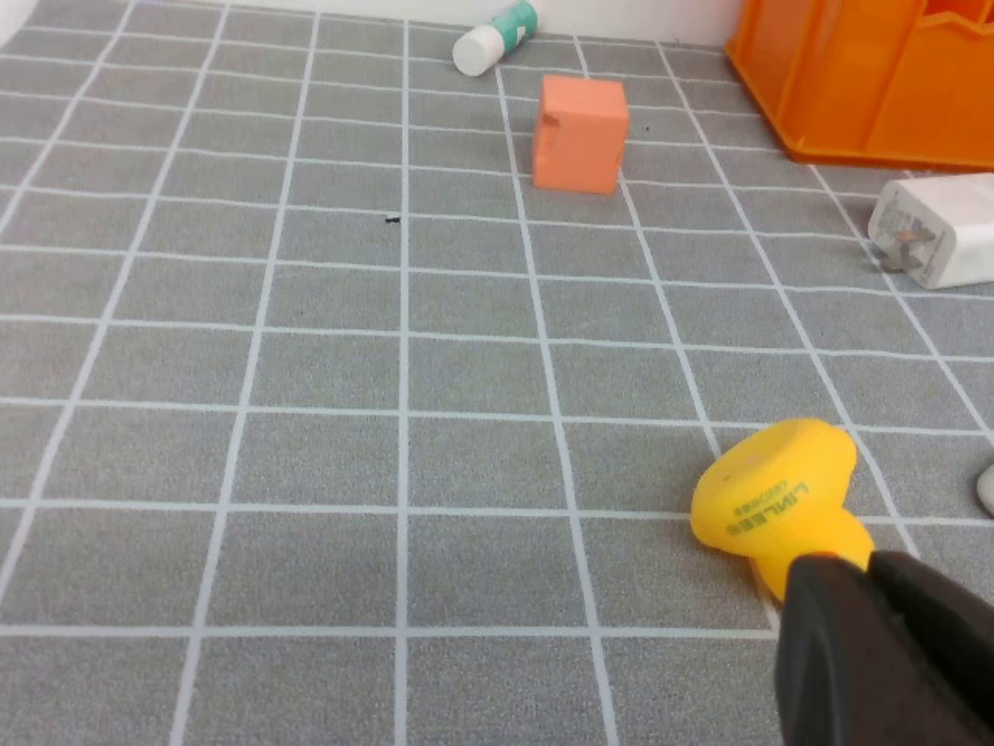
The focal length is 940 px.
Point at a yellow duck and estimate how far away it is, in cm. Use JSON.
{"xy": [777, 501], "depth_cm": 23.8}
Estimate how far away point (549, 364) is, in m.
0.32
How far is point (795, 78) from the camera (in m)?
0.45
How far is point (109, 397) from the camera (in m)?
0.29
